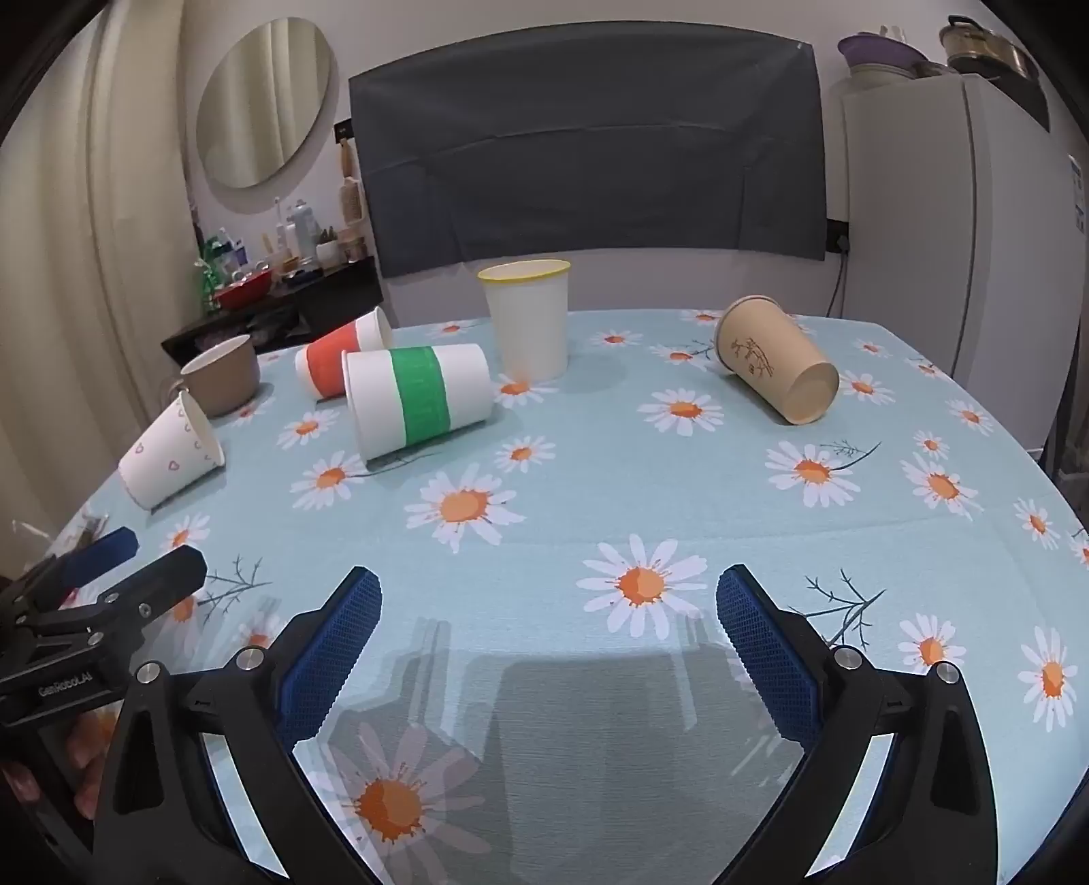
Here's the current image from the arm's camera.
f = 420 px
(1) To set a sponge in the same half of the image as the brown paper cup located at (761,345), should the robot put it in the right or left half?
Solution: Right.
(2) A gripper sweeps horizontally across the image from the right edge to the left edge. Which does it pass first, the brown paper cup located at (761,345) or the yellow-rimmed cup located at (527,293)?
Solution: The brown paper cup.
